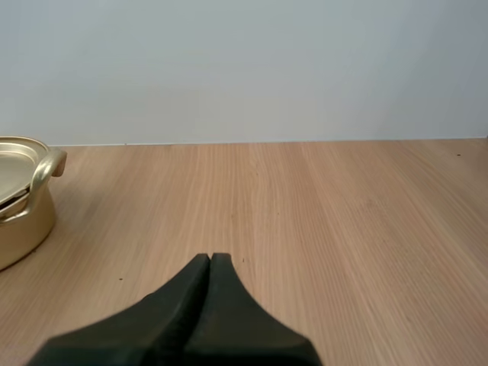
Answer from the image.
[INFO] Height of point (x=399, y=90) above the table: 81 millimeters
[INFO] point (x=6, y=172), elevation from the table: 69 millimeters
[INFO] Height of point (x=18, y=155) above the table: 68 millimeters
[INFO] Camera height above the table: 221 millimeters
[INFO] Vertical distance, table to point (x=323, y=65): 118 millimeters
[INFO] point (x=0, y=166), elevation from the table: 70 millimeters
